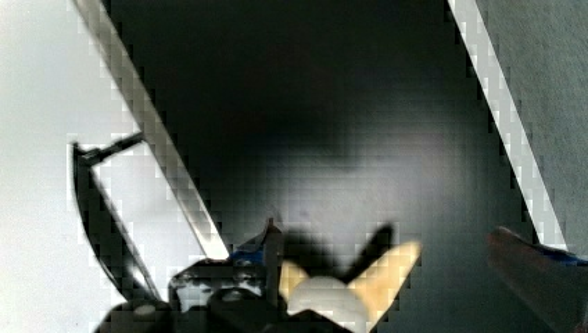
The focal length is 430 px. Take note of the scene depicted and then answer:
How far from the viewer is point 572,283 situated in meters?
0.120

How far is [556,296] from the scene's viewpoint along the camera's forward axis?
0.414 ft

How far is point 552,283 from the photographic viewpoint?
128 mm

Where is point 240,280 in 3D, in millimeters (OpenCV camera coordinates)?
(-15, 30, 108)

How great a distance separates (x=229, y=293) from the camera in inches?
3.93

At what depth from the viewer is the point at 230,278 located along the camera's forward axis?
0.357ft

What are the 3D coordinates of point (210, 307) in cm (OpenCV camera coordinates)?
(-2.0, 3.2, 9.5)

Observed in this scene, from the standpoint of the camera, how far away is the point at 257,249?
12.9 centimetres

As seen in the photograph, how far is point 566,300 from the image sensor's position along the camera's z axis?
12.2 centimetres

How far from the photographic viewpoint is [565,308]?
0.122 metres

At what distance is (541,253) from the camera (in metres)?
0.136

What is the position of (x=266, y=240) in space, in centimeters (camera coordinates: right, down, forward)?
(-1.1, 2.5, 13.7)
